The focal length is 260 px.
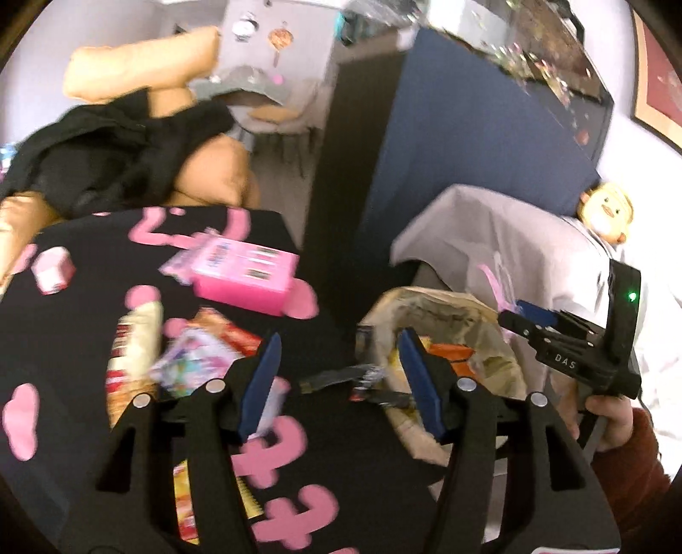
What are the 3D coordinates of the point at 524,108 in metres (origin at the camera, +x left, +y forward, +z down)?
(-0.409, 0.380, -0.362)

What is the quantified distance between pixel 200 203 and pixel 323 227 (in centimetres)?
36.5

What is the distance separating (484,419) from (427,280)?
1.702 ft

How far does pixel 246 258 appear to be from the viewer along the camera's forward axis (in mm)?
290

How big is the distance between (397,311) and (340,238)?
0.31 meters

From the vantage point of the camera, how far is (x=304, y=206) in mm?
1853

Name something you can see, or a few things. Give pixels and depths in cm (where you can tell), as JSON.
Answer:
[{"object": "pink box", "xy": [245, 277], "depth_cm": 27.0}, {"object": "colourful pink packet", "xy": [196, 362], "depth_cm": 19.4}, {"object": "long snack wrapper", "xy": [132, 341], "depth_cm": 18.1}, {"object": "trash bag", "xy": [490, 337], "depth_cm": 33.5}, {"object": "black table", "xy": [85, 298]}]

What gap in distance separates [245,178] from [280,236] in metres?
0.17

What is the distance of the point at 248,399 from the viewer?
0.249 ft

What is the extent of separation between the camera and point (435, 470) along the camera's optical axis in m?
0.19

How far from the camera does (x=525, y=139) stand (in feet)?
1.43

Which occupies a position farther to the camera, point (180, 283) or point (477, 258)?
point (477, 258)

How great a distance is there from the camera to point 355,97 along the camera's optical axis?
0.50 metres

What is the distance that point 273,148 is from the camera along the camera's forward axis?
265.0cm

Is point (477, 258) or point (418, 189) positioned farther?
point (418, 189)

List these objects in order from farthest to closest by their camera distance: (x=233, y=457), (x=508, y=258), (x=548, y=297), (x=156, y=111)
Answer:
(x=156, y=111), (x=508, y=258), (x=548, y=297), (x=233, y=457)

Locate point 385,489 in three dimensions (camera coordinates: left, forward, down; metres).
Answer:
(-0.041, 0.167, 0.190)

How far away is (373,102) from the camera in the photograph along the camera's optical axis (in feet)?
1.39
